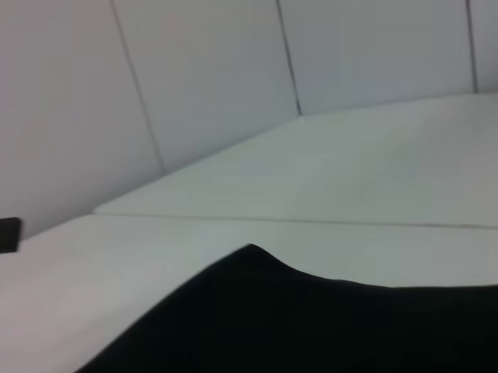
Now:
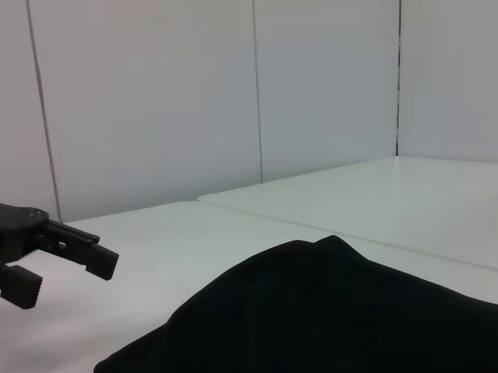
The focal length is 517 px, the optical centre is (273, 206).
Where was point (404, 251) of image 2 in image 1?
[311, 225]
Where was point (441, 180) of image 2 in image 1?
[344, 135]
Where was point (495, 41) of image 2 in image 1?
out of view
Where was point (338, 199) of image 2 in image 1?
[243, 179]
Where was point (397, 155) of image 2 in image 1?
[300, 114]
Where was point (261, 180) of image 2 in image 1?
[162, 172]
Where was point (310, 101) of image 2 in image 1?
[195, 78]
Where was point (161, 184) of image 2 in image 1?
[47, 203]
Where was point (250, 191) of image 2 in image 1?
[150, 188]
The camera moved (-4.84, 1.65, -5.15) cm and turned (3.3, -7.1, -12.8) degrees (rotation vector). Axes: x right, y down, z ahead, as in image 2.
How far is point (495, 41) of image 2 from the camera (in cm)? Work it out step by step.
In image 1: out of view, so can't triangulate
Depth by eye: about 102.2 cm
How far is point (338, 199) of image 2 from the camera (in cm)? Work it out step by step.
In image 1: (243, 179)
Lens distortion: small
With the camera's turn undone = (243, 179) rotated by (-3.3, 7.1, 12.8) degrees = (310, 210)
Disparity in x = 310 - 338 = -28 px
Pixels from centre = 310 - 273 = 37 px
Depth = (focal length * move right - pixels from centre * move ahead) / disparity = (517 * (-4.84) - 37 * (-5.15)) / (-28) = (-2502.28 - (-190.55)) / (-28) = -2311.73 / (-28) = 82.6 cm
